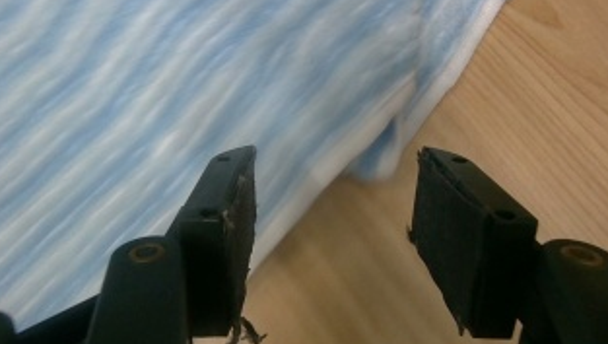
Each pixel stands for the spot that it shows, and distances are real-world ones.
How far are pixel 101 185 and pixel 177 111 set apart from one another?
4.0 centimetres

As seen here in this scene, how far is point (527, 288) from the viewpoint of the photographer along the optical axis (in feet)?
0.236

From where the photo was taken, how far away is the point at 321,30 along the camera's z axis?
169mm

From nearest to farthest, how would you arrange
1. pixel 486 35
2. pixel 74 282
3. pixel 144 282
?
pixel 144 282
pixel 74 282
pixel 486 35

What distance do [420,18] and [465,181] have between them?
0.112 metres

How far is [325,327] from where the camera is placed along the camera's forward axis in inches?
6.25

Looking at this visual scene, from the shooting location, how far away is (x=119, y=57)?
0.533ft

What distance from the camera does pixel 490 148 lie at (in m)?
0.172

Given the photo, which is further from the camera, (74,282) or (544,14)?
(544,14)

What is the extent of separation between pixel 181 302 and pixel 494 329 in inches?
2.14

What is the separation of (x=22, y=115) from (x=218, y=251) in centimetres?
13.0

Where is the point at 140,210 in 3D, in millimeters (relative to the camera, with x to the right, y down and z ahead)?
(-61, 15, 157)

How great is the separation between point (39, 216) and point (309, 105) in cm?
10.9

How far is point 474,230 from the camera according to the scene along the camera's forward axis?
75mm

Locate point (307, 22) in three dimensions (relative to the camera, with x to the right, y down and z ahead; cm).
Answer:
(0.1, -6.0, 16.9)

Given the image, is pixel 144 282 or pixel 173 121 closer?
pixel 144 282

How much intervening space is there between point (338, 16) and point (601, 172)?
12.5 centimetres

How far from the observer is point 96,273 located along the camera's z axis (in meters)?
0.154

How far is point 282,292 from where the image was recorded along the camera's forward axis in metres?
0.159

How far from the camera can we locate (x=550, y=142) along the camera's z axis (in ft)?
0.573

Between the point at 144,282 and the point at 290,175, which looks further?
the point at 290,175

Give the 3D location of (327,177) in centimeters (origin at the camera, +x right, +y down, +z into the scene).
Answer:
(0.9, 0.2, 16.1)

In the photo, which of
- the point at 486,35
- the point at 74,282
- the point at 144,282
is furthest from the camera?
the point at 486,35
